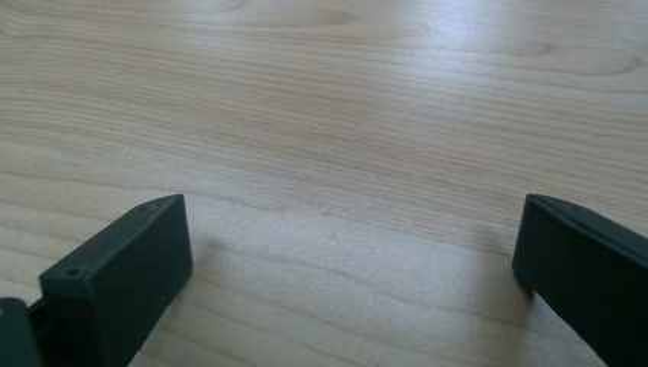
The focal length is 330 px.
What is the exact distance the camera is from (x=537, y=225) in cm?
7.5

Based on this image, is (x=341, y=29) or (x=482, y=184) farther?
(x=341, y=29)

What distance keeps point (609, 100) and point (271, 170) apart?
127 millimetres

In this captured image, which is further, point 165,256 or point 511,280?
point 511,280

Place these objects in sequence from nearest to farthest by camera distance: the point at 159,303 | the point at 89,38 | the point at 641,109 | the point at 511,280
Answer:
the point at 159,303
the point at 511,280
the point at 641,109
the point at 89,38

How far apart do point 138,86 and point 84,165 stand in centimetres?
3.7

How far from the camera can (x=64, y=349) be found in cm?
5.5

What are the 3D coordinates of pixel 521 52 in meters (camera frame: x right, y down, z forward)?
(0.081, -0.053, 0.135)

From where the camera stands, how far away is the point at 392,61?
0.437 feet

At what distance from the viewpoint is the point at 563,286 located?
7.0 centimetres

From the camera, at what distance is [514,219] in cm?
10.2

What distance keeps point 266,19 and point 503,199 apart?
120 mm

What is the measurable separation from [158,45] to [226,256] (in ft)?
0.33

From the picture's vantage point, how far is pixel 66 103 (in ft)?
0.41

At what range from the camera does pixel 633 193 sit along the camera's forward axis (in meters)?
0.10

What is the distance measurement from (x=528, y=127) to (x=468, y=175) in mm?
31

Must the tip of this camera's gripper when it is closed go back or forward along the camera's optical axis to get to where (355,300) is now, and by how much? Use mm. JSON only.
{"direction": "back", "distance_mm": 20}

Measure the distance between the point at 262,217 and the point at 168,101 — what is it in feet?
0.20

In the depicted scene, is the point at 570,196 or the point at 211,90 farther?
the point at 211,90

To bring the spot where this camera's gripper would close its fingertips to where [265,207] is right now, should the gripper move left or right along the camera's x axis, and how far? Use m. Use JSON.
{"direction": "left", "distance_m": 0.027}

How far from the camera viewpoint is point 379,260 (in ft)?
0.32

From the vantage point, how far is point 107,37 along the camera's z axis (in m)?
0.14

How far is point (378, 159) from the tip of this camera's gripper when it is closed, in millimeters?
17

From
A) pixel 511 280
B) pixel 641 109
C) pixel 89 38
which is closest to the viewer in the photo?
pixel 511 280

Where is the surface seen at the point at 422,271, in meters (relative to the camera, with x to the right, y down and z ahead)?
(0.028, 0.025, 0.095)

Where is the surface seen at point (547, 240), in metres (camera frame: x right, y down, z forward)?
(0.050, 0.013, 0.073)

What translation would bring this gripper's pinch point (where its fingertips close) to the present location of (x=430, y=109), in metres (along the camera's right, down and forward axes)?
(0.030, -0.034, 0.010)
